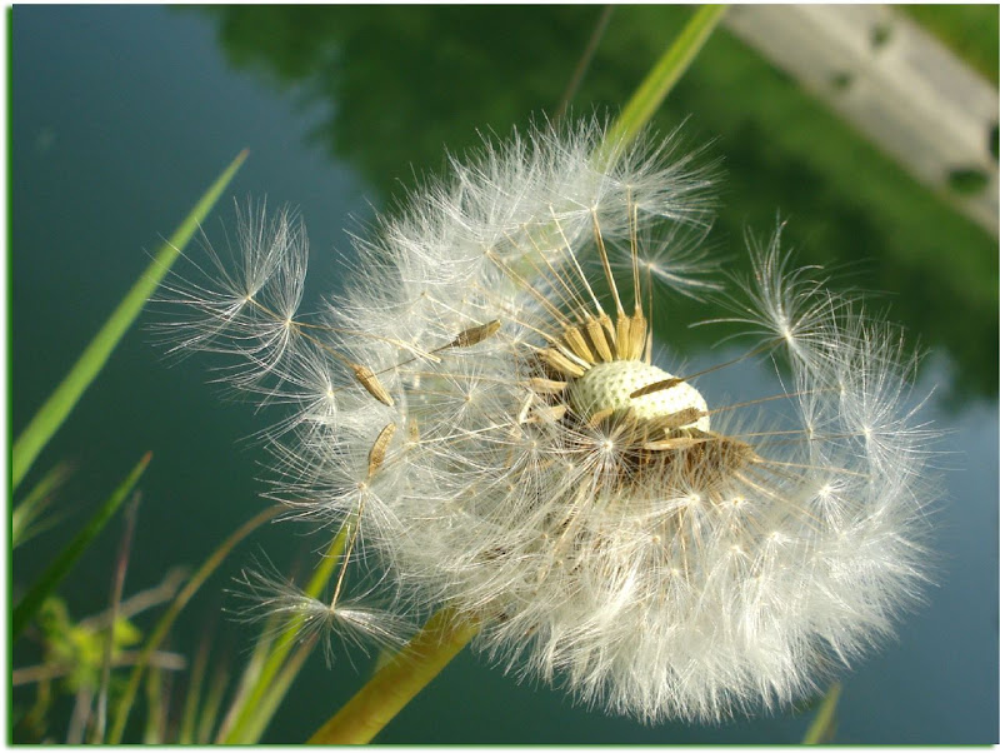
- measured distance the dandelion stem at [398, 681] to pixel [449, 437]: 0.015 m.
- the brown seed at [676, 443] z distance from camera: 0.068 m.
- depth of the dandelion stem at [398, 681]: 0.067 m.
